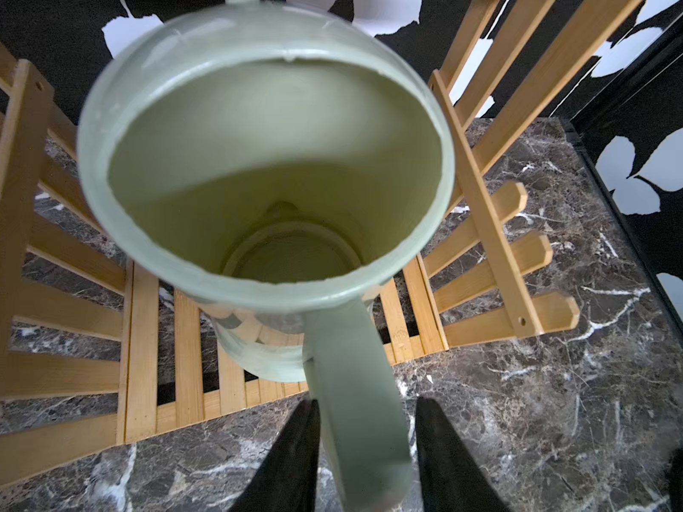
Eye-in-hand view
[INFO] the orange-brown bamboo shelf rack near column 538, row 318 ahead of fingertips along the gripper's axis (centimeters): 8
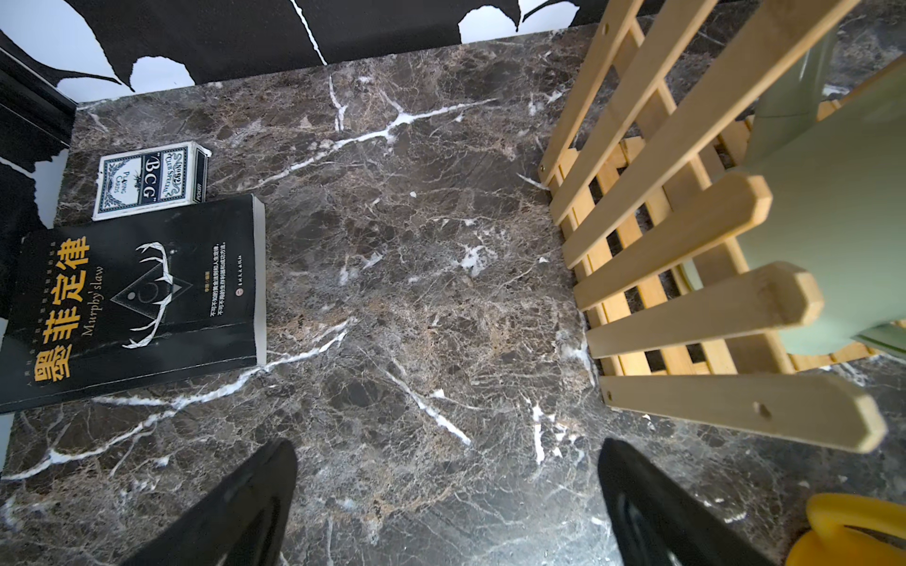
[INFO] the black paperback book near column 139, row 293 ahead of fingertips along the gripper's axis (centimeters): 17
